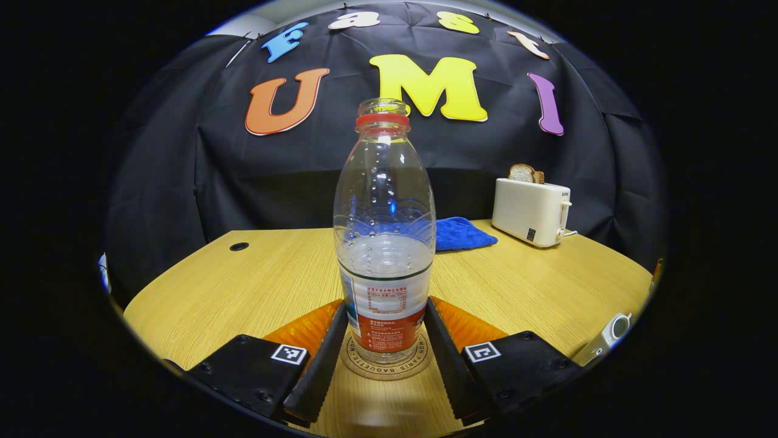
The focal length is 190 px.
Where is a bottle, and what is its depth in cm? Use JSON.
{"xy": [385, 229], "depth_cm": 9.6}
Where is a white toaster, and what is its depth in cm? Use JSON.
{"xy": [533, 204], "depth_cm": 31.8}
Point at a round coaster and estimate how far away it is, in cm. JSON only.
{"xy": [401, 370], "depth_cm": 11.6}
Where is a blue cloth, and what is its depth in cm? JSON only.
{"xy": [457, 236], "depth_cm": 37.1}
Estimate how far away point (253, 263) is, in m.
0.29
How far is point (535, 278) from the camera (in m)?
0.23
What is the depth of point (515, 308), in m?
0.17
